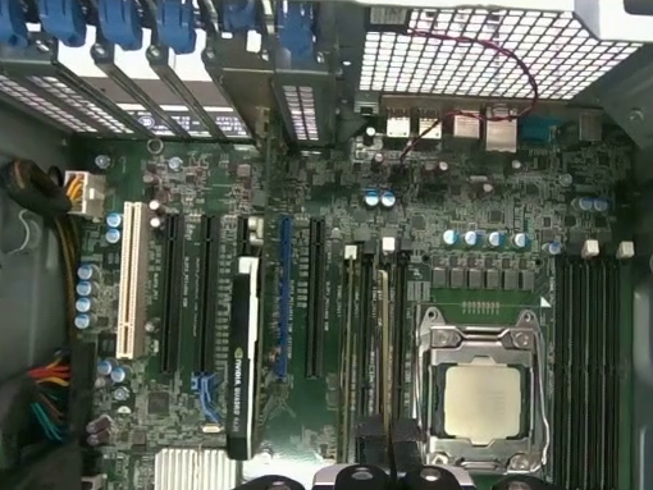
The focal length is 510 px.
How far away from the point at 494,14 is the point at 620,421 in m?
0.240

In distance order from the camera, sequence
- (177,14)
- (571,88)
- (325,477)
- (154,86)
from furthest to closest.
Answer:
(571,88) > (154,86) > (177,14) > (325,477)

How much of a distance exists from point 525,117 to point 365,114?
0.090 metres

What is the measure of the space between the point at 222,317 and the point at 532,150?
206 mm

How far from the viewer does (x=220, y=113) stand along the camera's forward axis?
0.245 metres

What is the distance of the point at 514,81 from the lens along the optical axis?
23.7 cm

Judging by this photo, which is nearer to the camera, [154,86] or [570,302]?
[154,86]

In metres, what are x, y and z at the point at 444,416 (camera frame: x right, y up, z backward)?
(0.066, -0.096, -0.280)

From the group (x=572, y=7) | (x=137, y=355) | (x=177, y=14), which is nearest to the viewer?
(x=572, y=7)

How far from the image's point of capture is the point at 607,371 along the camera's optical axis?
0.932 ft

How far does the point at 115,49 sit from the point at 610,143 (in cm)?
26.9

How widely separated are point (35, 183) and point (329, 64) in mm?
154

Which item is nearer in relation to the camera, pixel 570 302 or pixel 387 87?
pixel 387 87

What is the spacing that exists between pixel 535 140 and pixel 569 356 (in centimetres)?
12.8

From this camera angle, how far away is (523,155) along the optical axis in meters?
0.295

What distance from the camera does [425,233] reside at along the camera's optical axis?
0.293 metres

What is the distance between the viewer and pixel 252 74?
0.192 m

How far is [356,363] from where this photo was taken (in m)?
0.288

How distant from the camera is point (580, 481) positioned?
11.01 inches

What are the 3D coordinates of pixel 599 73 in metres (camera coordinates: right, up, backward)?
(0.125, 0.078, -0.223)

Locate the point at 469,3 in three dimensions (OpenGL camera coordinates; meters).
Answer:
(0.042, 0.071, -0.146)

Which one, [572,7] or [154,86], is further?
[154,86]

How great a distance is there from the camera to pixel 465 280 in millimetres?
290
